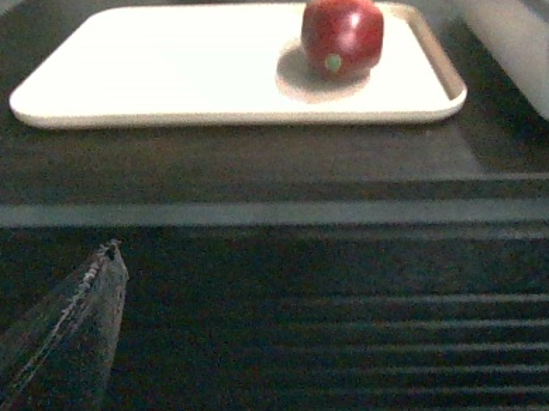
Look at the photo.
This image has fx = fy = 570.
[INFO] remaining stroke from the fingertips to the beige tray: 14.2 inches.
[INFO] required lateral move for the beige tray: Left.
